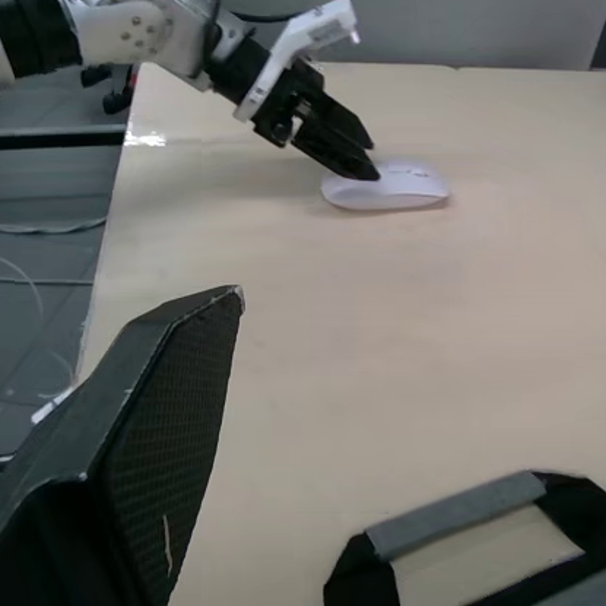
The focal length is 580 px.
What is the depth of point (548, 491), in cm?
28.7
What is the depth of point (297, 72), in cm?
42.4
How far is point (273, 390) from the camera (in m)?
0.32
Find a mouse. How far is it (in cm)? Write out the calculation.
Location: (384, 184)
Edges: (321, 186), (446, 186)
Apparent size = 446 - 321 = 125 px
Actual size ≈ 10.8 cm
Distance from the camera = focal length · actual size / apparent size = 580 · 10.8 / 125 = 50.1 cm
